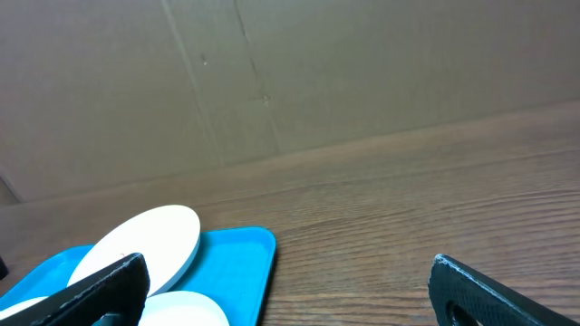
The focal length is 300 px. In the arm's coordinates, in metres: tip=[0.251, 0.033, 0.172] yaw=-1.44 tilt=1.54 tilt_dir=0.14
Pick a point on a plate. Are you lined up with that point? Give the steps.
Plate: pixel (159, 234)
Where the gripper would land if lowered vertically: below the picture
Gap right in the picture ≈ -0.259 m
Gap up in the picture ≈ 0.290 m
Picture right, in the arm's axes = (cos(yaw), sin(yaw)) = (cos(-1.44), sin(-1.44)) = (0.130, -0.991)
Picture up, in the arm's axes = (-sin(yaw), cos(yaw)) = (0.991, 0.130)
Move = gap right * picture right + gap up * picture up = -0.259 * (0.130, -0.991) + 0.290 * (0.991, 0.130) = (0.254, 0.294) m
Target = tip + move = (0.251, 0.033) + (0.254, 0.294) = (0.505, 0.327) m
Length of the move = sqrt(0.254^2 + 0.294^2) = 0.389 m
Lined up (within 0.02 m)? 0.389 >= 0.02, so no
